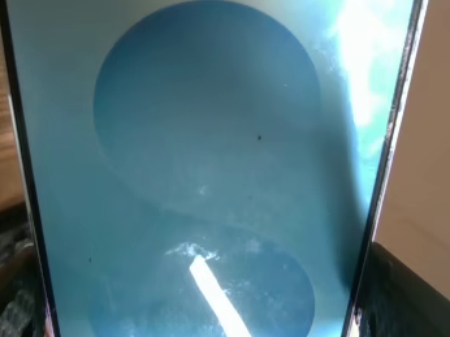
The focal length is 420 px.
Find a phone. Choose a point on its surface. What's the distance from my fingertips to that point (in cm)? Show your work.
Where the fingertips would meet: at (197, 267), depth ~ 9.5 cm
Phone: at (210, 4), depth ~ 7.1 cm
Ahead = object depth - fingertip depth = 7.1 - 9.5 = -2.4 cm
Right of the fingertips ~ 0.2 cm
Down from the fingertips ~ -5.3 cm
Distance = sqrt(ahead**2 + right**2 + down**2) = sqrt((-2.4)**2 + 0.2**2 + (-5.3)**2) = 5.8 cm
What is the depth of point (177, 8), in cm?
7.1
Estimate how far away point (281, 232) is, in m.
0.085
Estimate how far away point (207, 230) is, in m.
0.084
